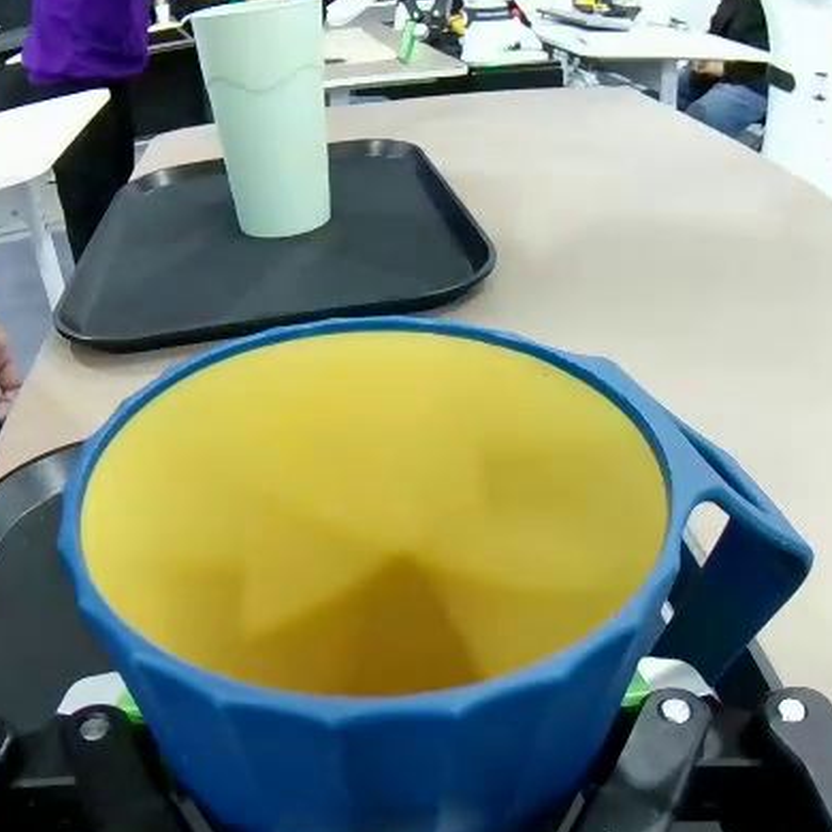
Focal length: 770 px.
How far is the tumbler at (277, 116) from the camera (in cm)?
50.6
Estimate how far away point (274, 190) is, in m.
0.500
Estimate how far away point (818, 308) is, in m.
0.385
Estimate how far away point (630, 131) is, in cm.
71.0
